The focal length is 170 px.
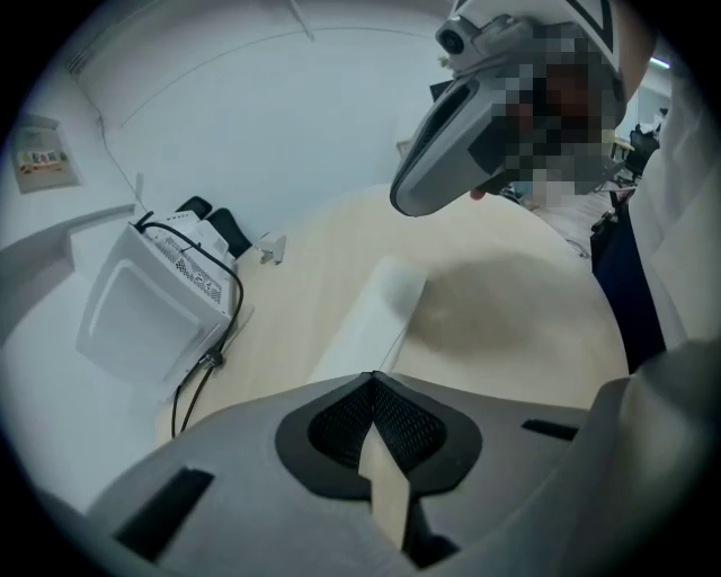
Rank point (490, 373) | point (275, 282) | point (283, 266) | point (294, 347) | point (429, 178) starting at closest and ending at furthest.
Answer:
point (429, 178) → point (490, 373) → point (294, 347) → point (275, 282) → point (283, 266)

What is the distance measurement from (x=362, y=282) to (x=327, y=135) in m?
1.580

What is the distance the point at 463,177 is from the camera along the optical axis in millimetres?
66

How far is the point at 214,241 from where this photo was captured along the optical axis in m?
0.358

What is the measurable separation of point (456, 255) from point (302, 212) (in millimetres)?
636

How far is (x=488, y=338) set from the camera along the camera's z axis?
0.414 ft

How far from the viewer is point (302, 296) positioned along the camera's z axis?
10.31 inches

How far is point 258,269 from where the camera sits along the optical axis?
0.421 metres

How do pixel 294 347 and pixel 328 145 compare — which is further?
pixel 328 145

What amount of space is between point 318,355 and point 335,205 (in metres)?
0.498

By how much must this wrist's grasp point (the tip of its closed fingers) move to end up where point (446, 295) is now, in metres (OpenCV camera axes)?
(0.077, -0.045, 0.061)

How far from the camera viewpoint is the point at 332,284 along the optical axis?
0.832 ft

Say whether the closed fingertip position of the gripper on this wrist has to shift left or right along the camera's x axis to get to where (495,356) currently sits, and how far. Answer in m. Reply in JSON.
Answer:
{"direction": "right", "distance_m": 0.098}

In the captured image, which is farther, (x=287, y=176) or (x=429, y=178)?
(x=287, y=176)

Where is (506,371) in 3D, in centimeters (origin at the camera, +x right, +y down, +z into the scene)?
(11.0, 6.5, 10.4)

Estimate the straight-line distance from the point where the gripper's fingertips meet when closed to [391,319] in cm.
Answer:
6.7

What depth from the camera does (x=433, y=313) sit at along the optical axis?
163 millimetres

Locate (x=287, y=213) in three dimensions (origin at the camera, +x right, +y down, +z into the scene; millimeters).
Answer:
(-648, -623, 1282)

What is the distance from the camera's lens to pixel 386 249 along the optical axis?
263mm

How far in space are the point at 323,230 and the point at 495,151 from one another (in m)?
0.407

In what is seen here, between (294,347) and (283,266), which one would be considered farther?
(283,266)

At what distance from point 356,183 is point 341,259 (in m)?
1.532

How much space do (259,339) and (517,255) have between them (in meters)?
0.374

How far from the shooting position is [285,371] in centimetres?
18.1

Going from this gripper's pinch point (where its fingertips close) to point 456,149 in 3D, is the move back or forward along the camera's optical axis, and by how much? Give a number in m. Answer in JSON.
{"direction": "back", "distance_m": 0.053}

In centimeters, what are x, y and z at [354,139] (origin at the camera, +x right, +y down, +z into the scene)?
(-10.4, -134.8, 125.1)

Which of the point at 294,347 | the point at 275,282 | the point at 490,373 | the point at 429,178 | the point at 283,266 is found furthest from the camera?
the point at 283,266
